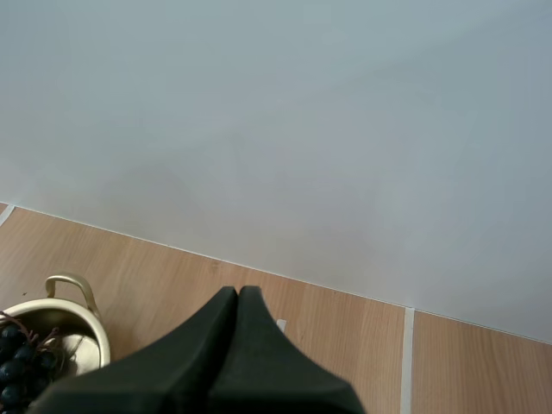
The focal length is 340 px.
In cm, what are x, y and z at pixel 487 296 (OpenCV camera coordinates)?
(23.0, 9.4, 36.3)

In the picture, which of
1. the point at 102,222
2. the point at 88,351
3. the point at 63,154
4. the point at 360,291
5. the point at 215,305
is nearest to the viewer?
the point at 215,305

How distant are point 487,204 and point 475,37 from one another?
13.5cm

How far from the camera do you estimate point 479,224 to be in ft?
0.870

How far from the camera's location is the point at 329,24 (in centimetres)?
16.4

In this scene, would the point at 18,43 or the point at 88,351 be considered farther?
the point at 88,351

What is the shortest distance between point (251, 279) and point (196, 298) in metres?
0.078

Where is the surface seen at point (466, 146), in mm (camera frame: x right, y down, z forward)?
(116, -40, 205)

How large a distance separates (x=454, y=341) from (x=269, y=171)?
1.117ft

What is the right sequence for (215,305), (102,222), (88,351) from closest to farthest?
(215,305) → (88,351) → (102,222)

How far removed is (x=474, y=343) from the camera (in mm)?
423

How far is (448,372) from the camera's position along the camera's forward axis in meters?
0.405

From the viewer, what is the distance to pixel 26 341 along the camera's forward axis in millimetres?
357

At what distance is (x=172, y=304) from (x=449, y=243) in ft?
1.119

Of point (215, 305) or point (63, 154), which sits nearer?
point (215, 305)

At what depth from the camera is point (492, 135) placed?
193 mm

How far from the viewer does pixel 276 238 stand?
1.235 ft

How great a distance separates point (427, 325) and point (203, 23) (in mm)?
429

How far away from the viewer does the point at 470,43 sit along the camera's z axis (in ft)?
0.507

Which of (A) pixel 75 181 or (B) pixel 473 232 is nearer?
(B) pixel 473 232

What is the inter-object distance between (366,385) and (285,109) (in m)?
0.342

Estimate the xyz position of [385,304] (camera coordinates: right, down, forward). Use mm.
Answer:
(144, 126, 449)

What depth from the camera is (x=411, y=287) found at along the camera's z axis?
0.394 meters
